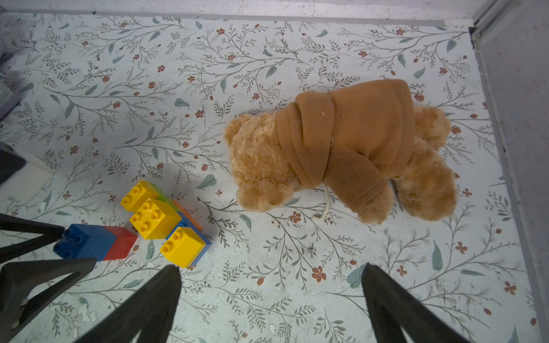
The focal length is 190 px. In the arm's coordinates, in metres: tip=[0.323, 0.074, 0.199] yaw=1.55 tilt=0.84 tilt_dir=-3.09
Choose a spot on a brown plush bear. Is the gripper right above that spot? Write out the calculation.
Brown plush bear: at (351, 137)
Spot straight below the gripper: (283, 258)
Gap right in the picture ≈ 0.077 m
Gap up in the picture ≈ 0.116 m
Picture right, in the arm's axes = (cos(yaw), sin(yaw)) = (cos(1.55), sin(1.55)) = (0.021, 1.000)
Picture up, in the arm's axes = (-sin(yaw), cos(yaw)) = (-1.000, 0.021)
Move = gap right × picture right + gap up × picture up = 0.077 × (0.021, 1.000) + 0.116 × (-1.000, 0.021) = (-0.114, 0.079) m
Goal = tip + move = (0.323, 0.074) + (-0.114, 0.079) = (0.209, 0.153) m
Distance to move = √((-0.114)² + 0.079²) = 0.139 m
Lined up (within 0.02 m)? 0.139 ≥ 0.02, so no
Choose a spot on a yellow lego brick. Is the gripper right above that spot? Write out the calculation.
Yellow lego brick: at (155, 219)
Spot straight below the gripper: (283, 258)
Gap right in the picture ≈ -0.144 m
Gap up in the picture ≈ 0.039 m
Picture right, in the arm's axes = (cos(yaw), sin(yaw)) = (cos(1.55), sin(1.55)) = (0.021, 1.000)
Picture up, in the arm's axes = (-sin(yaw), cos(yaw)) = (-1.000, 0.021)
Move = gap right × picture right + gap up × picture up = -0.144 × (0.021, 1.000) + 0.039 × (-1.000, 0.021) = (-0.042, -0.143) m
Goal = tip + move = (0.323, 0.074) + (-0.042, -0.143) = (0.281, -0.069) m
Distance to move = √((-0.042)² + (-0.143)²) = 0.149 m
Lined up (within 0.02 m)? 0.149 ≥ 0.02, so no
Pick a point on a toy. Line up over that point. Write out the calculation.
Toy: at (105, 243)
Spot straight below the gripper: (283, 258)
Gap right in the picture ≈ -0.228 m
Gap up in the picture ≈ 0.014 m
Picture right, in the arm's axes = (cos(yaw), sin(yaw)) = (cos(1.55), sin(1.55)) = (0.021, 1.000)
Picture up, in the arm's axes = (-sin(yaw), cos(yaw)) = (-1.000, 0.021)
Move = gap right × picture right + gap up × picture up = -0.228 × (0.021, 1.000) + 0.014 × (-1.000, 0.021) = (-0.019, -0.228) m
Goal = tip + move = (0.323, 0.074) + (-0.019, -0.228) = (0.304, -0.154) m
Distance to move = √((-0.019)² + (-0.228)²) = 0.229 m
Lined up already (within 0.02 m)? 0.229 ≥ 0.02, so no
